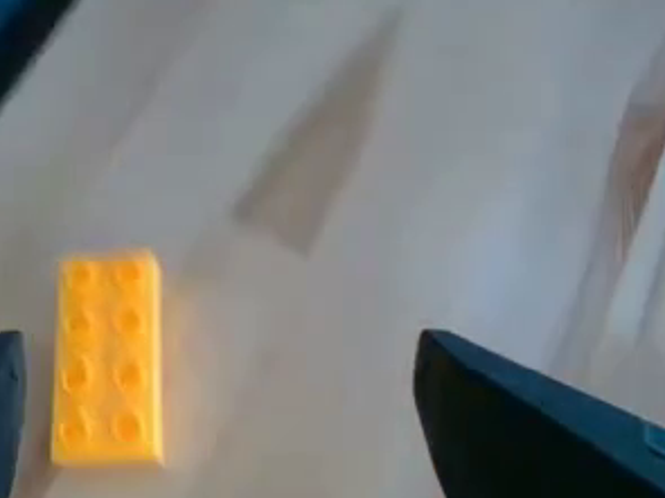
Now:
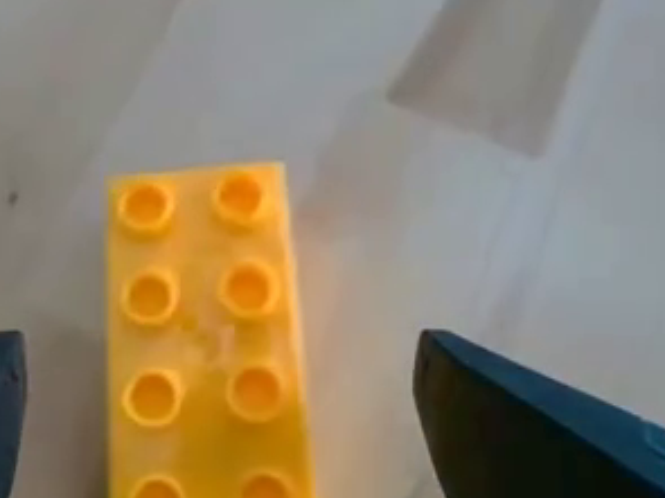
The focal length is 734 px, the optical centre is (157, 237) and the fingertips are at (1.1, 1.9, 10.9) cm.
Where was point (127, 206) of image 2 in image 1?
[70, 276]
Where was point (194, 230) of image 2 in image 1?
[104, 291]
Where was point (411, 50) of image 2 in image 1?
[243, 188]
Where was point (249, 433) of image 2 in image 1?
[123, 395]
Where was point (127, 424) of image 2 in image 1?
[62, 391]
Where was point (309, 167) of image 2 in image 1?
[180, 254]
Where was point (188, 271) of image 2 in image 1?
[99, 311]
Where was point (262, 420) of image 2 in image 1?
[130, 388]
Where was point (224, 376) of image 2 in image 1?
[113, 366]
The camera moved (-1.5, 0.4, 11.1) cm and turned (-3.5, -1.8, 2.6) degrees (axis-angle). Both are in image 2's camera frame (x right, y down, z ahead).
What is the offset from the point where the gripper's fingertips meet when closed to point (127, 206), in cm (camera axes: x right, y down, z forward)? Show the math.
Same point in image 1: (70, 276)
Lens distortion: small
With the camera's turn undone = (70, 276) rotated by (3.5, 1.8, -2.6) degrees = (94, 234)
Parallax in x = 94 - 127 = -33 px
Pixels from centre = 94 - 157 = -63 px
Depth = (focal length · move right - pixels from centre · move ahead) / parallax = (734 · (-1.5) - (-63) · 11.1) / (-33) = (-1101 - (-699.3)) / (-33) = -401.7 / (-33) = 12.2 cm
Right of the camera = (x - centre x) · depth / focal length = (127 - 157) · 12.2 / 734 = -0.5 cm
Down from the camera = (y - centre y) · depth / focal length = (206 - 237) · 12.2 / 734 = -0.5 cm
From the fingertips = (right, down, depth) - fingertips = (-0.5, -0.5, 12.2) - (1.1, 1.9, 10.9) = (-1.6, -2.4, 1.3) cm
Is that point where the fingertips would close? no
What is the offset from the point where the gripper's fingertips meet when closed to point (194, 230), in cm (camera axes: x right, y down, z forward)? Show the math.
Same point in image 1: (104, 291)
Lens distortion: small
With the camera's turn undone = (104, 291) rotated by (3.5, 1.8, -2.6) degrees = (129, 248)
Parallax in x = 129 - 194 = -65 px
Pixels from centre = 129 - 157 = -28 px
Depth = (focal length · move right - pixels from centre · move ahead) / parallax = (734 · (-1.5) - (-28) · 11.1) / (-65) = (-1101 - (-310.8)) / (-65) = -790.2 / (-65) = 12.2 cm
Right of the camera = (x - centre x) · depth / focal length = (194 - 157) · 12.2 / 734 = 0.6 cm
Down from the camera = (y - centre y) · depth / focal length = (230 - 237) · 12.2 / 734 = -0.1 cm
From the fingertips = (right, down, depth) - fingertips = (0.6, -0.1, 12.2) - (1.1, 1.9, 10.9) = (-0.5, -2.0, 1.3) cm
Is that point where the fingertips would close? no
